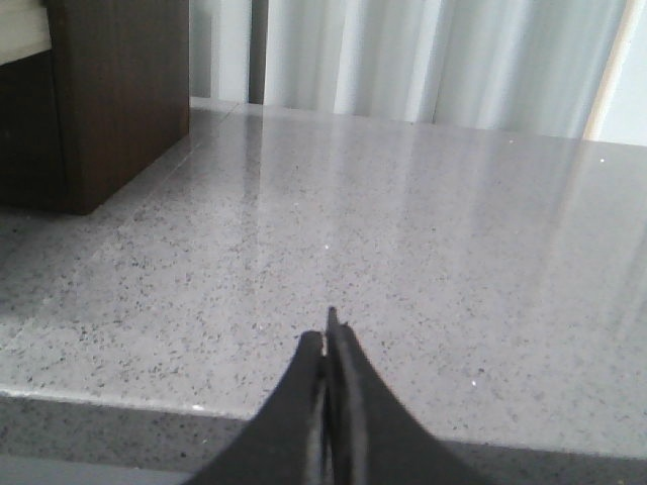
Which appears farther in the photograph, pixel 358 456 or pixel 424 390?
pixel 424 390

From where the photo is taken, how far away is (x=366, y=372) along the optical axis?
0.298 ft

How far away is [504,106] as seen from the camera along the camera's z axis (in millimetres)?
775

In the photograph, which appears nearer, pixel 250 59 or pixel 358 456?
pixel 358 456

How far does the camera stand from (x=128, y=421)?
215 mm

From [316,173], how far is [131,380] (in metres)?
0.321

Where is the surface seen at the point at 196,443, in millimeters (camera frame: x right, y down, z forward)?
(-54, 92, 217)

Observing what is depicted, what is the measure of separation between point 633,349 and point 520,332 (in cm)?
6.4

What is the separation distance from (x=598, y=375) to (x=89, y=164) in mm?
347

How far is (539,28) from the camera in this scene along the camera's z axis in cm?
71.9

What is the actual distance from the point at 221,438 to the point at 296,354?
0.138 metres

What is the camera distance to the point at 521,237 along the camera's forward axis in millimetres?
415

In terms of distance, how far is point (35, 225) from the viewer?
13.53 inches

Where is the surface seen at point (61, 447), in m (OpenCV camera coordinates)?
(-0.113, 0.095, 0.219)

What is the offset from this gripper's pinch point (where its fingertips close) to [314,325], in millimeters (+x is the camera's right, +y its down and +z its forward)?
(-6, 21, 158)

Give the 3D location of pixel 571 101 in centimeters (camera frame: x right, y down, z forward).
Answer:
(38.2, -19.6, 76.3)

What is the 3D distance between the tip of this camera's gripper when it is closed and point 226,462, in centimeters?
5.3

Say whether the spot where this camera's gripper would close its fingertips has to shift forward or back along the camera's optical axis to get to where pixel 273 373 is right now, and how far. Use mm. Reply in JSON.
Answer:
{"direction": "forward", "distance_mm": 121}

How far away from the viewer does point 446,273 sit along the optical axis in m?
0.346

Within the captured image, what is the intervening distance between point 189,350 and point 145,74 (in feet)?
0.931

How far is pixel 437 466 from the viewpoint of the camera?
64 mm

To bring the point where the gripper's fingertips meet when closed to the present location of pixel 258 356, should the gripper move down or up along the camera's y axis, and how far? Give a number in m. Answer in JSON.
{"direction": "down", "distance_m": 0.030}

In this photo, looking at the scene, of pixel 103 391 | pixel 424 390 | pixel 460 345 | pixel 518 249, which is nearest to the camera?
pixel 103 391

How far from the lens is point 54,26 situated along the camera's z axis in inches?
12.05

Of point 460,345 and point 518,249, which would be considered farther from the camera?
point 518,249

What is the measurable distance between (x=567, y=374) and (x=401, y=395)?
0.310ft

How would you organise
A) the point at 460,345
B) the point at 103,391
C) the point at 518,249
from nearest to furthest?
the point at 103,391 < the point at 460,345 < the point at 518,249
